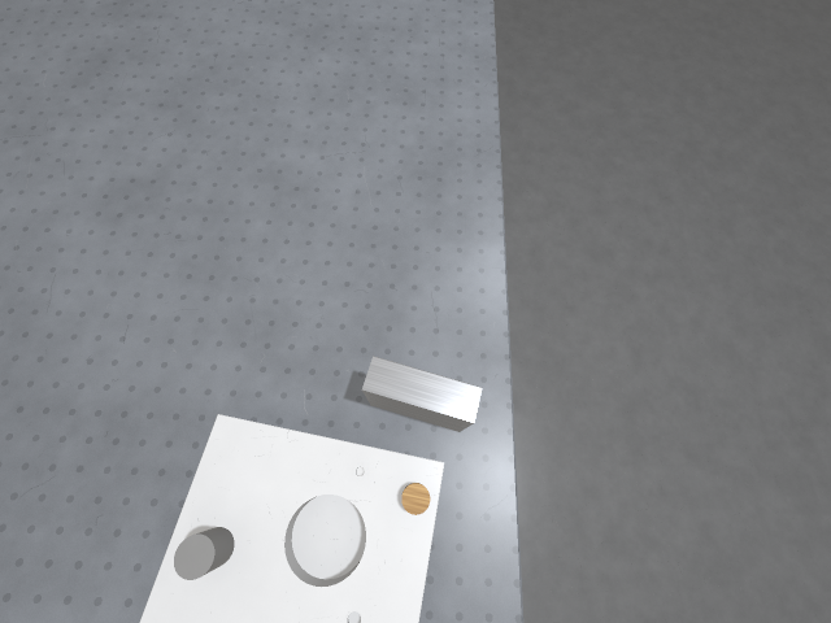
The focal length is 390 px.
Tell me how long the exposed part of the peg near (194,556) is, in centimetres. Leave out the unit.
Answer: 3
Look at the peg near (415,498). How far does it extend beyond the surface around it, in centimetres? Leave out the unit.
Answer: 1
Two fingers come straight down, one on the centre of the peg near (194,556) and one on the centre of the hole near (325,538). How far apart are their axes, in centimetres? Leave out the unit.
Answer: 7
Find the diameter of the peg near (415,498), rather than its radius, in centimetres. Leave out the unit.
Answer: 2
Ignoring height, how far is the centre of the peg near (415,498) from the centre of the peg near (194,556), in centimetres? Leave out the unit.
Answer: 13
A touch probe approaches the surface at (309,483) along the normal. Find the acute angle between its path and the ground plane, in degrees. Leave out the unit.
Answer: 90
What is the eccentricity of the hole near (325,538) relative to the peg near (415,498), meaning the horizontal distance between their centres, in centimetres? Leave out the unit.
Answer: 6
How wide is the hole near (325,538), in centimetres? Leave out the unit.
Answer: 5
